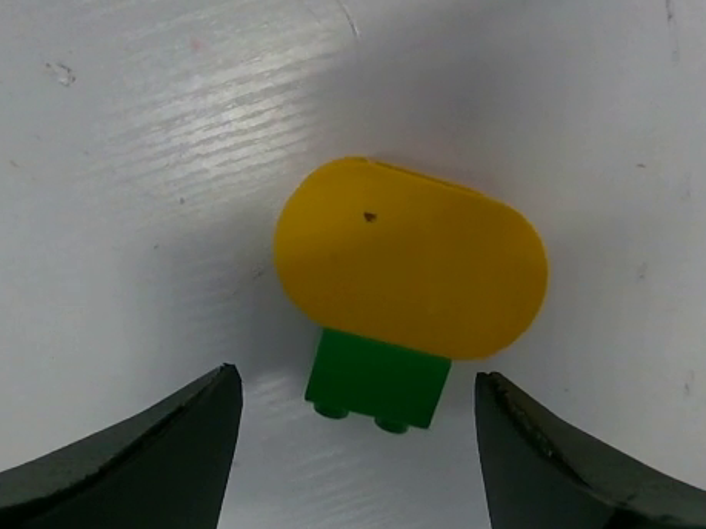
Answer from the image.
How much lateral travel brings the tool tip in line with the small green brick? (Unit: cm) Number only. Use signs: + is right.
0.5
